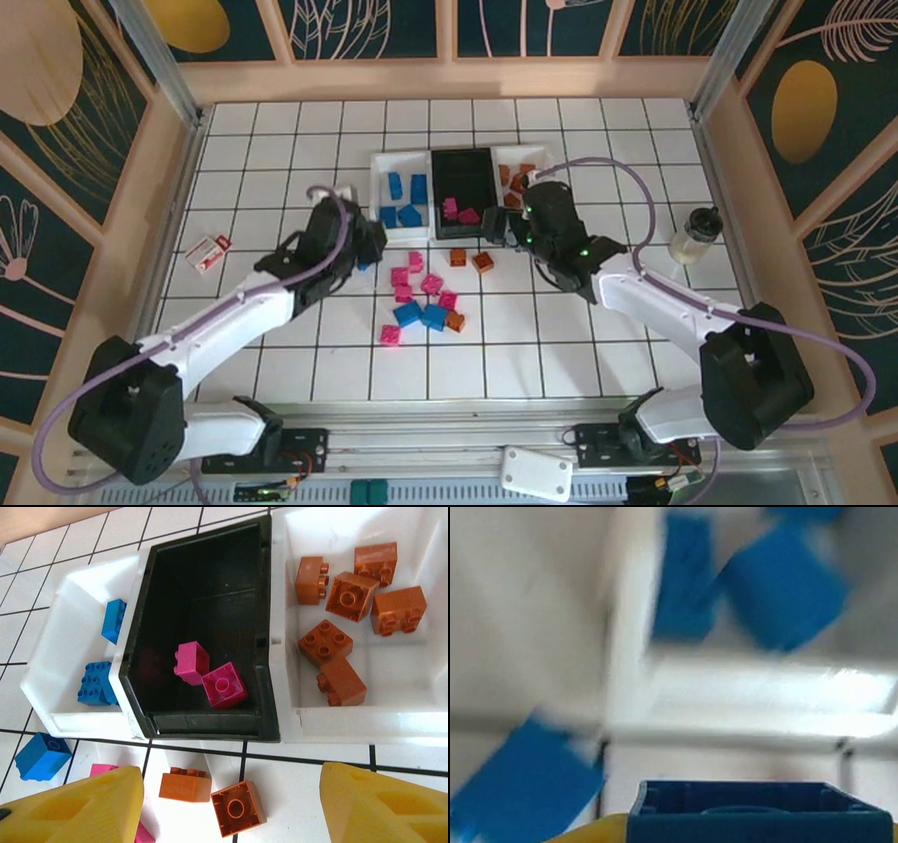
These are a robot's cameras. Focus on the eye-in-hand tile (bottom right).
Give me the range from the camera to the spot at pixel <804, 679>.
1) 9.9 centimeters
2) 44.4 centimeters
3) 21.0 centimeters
3) 21.0 centimeters
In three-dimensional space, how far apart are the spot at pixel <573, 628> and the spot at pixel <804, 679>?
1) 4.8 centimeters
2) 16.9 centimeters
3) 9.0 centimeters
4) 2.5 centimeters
3) 9.0 centimeters
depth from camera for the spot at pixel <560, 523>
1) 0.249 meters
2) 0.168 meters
1) 0.249 meters
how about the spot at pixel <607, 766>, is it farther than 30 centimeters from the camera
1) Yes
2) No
2) No
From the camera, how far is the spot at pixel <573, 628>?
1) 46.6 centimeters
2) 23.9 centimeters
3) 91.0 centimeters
2) 23.9 centimeters
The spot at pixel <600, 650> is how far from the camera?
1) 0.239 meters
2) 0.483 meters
1) 0.239 meters
